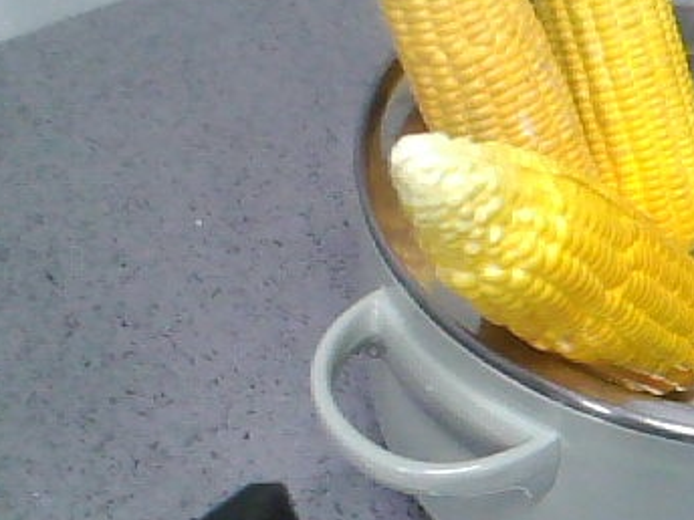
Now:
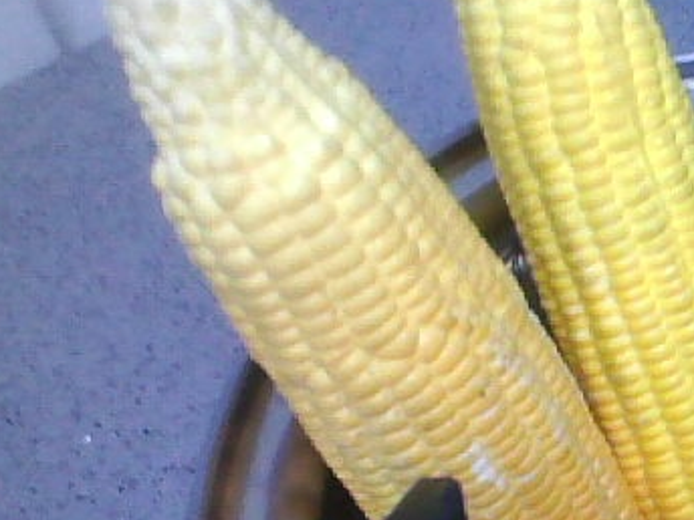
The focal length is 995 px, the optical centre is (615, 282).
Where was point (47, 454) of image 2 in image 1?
[173, 229]
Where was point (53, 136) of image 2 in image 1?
[162, 31]
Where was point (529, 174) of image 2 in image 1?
out of view
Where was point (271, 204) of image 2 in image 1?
out of view
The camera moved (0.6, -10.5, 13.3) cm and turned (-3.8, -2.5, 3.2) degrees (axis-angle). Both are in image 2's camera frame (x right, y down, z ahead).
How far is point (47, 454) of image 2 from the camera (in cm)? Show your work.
Same point in image 1: (173, 229)
Lens distortion: small
With the camera's turn undone = (173, 229) rotated by (3.8, 2.5, -3.2) degrees = (218, 187)
Disparity in y = 187 − 454 = -267 px
Pixels from centre = 187 − 282 = -95 px
Depth = (focal length × move down − pixels from centre × move ahead) ÷ disparity = (995 × (-10.5) − (-95) × 13.3) ÷ (-267) = (-10447.5 − (-1263.5)) ÷ (-267) = -9184 ÷ (-267) = 34.4 cm
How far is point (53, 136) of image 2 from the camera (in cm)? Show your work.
Same point in image 1: (162, 31)
Lens distortion: small
With the camera's turn undone = (162, 31) rotated by (3.8, 2.5, -3.2) degrees = (191, -10)
Disparity in y = -10 − 136 = -146 px
Pixels from centre = -10 − 282 = -292 px
Depth = (focal length × move down − pixels from centre × move ahead) ÷ disparity = (995 × (-10.5) − (-292) × 13.3) ÷ (-146) = (-10447.5 − (-3883.6)) ÷ (-146) = -6563.9 ÷ (-146) = 45.0 cm
